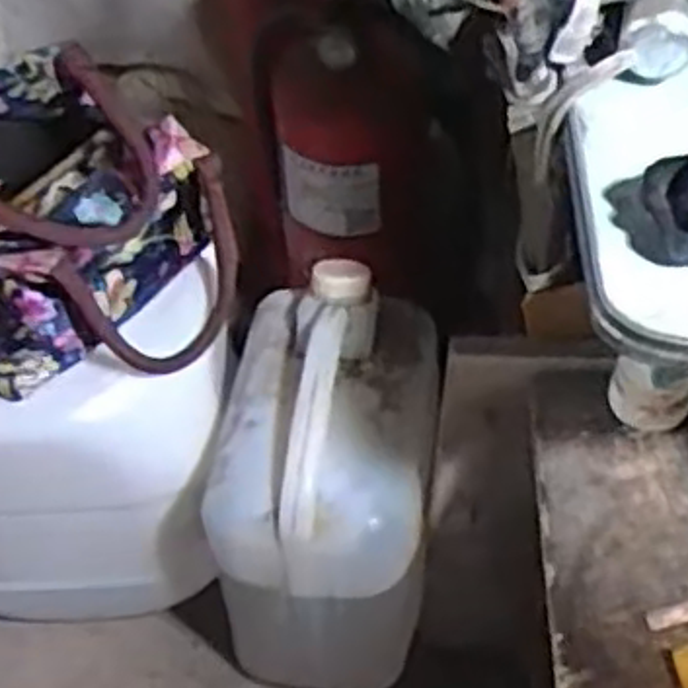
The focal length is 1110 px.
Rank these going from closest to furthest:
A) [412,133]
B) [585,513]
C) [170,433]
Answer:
1. [585,513]
2. [170,433]
3. [412,133]

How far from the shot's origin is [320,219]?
96.7 centimetres

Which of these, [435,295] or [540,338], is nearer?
[540,338]

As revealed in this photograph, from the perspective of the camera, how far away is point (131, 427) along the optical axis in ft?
2.571

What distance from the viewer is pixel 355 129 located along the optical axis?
898 mm

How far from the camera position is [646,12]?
0.557 m

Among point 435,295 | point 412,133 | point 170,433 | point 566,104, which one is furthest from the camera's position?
point 435,295

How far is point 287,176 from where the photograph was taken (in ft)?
3.124

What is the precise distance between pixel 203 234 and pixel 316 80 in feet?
0.524

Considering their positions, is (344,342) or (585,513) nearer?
(585,513)

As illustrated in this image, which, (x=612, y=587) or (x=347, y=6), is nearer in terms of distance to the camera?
(x=612, y=587)

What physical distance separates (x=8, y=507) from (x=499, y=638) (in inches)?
16.25

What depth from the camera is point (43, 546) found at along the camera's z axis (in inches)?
34.09

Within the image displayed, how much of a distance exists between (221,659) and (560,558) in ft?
1.462

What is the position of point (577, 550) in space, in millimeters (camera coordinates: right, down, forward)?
(132, 116, 621)

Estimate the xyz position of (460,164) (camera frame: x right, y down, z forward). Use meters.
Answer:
(0.093, -0.142, 0.894)

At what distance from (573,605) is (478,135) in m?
0.406

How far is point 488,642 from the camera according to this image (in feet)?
3.046

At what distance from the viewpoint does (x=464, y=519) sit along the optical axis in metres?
0.811

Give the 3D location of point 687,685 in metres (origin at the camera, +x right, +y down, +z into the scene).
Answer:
(0.174, 0.173, 0.556)

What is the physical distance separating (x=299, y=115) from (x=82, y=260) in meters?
0.256

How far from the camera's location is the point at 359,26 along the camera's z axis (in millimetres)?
844

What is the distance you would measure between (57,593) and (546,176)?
56.9cm
